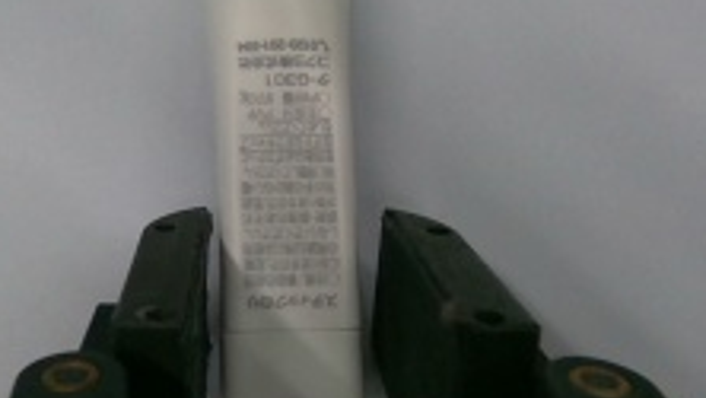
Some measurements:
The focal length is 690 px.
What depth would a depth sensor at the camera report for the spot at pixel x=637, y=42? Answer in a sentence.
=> From the viewpoint of this photo, the spot at pixel x=637, y=42 is 13.8 cm away.
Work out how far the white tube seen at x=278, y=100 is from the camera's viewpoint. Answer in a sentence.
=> From where the picture was taken, the white tube seen at x=278, y=100 is about 8.5 cm away.
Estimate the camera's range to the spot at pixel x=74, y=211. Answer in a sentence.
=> From the viewpoint of this photo, the spot at pixel x=74, y=211 is 11.3 cm away.
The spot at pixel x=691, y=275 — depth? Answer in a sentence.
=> The estimated depth of the spot at pixel x=691, y=275 from the camera is 13.0 cm.
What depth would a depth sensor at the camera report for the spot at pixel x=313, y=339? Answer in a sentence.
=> The spot at pixel x=313, y=339 sits 8.1 cm from the camera.
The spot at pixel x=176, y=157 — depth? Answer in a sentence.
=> The distance from the camera to the spot at pixel x=176, y=157 is 11.8 cm.
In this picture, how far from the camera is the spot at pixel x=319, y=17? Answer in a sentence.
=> From where the picture was taken, the spot at pixel x=319, y=17 is about 8.8 cm away.
